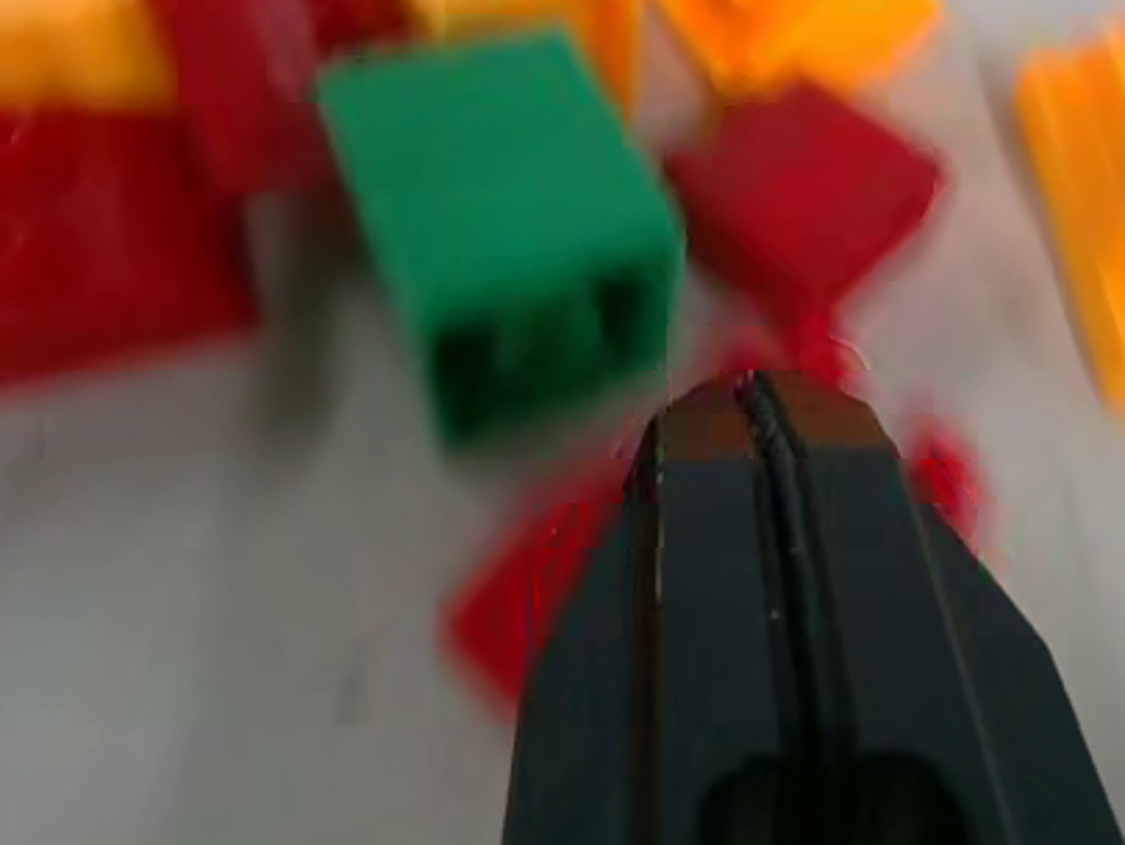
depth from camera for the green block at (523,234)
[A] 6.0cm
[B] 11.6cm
[B]
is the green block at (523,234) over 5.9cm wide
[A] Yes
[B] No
[B]
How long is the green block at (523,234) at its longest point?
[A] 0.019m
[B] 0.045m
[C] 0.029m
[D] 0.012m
[B]
